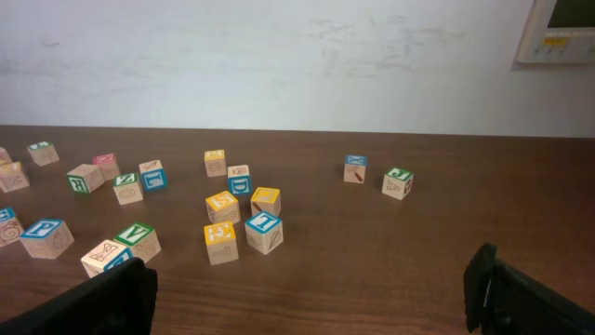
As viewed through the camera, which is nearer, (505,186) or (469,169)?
(505,186)

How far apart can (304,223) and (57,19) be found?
1.977 feet

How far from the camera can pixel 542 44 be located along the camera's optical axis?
497 millimetres

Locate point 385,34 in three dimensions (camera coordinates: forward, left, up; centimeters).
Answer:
(52.2, -15.7, 22.9)

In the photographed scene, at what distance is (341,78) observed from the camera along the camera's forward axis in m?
0.57

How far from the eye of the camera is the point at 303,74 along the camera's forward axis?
1.869 ft

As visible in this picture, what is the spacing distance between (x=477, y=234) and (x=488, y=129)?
0.33 meters

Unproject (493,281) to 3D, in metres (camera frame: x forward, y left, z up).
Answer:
(0.080, -0.053, -0.031)

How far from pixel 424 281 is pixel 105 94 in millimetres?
673

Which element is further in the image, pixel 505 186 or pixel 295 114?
pixel 295 114

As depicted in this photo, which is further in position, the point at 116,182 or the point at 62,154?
the point at 62,154

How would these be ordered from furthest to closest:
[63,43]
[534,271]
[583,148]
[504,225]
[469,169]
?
[63,43]
[583,148]
[469,169]
[504,225]
[534,271]

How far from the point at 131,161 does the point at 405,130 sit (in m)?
0.52

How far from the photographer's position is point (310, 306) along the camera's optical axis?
27.4cm

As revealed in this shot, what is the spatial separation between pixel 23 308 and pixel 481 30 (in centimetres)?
70.9

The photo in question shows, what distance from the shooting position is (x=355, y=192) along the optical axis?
0.43 metres

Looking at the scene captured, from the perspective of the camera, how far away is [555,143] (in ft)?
1.84

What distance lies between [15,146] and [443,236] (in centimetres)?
76.4

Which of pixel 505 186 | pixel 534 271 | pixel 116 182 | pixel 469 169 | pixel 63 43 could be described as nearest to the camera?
pixel 534 271

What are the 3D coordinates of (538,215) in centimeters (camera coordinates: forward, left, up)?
(38.1, -31.1, -6.2)

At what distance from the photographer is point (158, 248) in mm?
334

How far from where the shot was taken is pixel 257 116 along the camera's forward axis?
0.62 meters

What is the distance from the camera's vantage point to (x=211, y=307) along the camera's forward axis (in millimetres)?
275
